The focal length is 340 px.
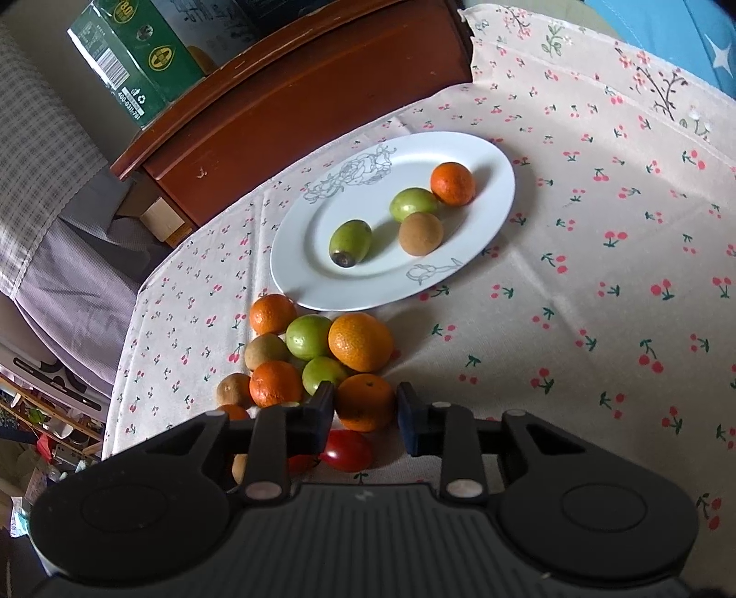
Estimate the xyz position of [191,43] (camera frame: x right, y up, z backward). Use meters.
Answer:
(-0.195, 0.303, -0.261)

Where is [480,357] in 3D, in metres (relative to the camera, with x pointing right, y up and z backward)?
(0.058, -0.024, -0.162)

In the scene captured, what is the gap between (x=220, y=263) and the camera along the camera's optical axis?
35.8 cm

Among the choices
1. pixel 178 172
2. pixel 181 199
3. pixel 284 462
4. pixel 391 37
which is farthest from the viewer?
pixel 181 199

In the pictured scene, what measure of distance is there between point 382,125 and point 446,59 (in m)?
0.122

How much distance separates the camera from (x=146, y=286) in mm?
450

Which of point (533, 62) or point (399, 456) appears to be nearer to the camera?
point (399, 456)

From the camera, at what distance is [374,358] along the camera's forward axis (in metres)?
0.173

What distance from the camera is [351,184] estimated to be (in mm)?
308

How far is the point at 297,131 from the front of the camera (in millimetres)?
373

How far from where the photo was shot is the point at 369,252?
0.793 feet

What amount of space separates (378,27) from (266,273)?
0.993 ft

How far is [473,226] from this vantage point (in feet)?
0.662

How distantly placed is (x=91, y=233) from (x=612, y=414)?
2.333ft

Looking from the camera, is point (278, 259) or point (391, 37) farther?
point (391, 37)

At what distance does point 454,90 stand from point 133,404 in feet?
1.643

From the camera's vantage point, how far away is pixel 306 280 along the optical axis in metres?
0.244

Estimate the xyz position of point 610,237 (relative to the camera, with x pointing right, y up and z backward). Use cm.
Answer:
(14.4, 4.2, -15.9)

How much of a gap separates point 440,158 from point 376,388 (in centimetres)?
21.8

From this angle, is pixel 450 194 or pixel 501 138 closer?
pixel 450 194

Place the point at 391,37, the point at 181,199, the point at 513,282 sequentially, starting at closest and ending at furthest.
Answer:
the point at 513,282 < the point at 391,37 < the point at 181,199

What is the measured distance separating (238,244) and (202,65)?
21.9 cm

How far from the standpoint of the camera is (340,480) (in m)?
0.156
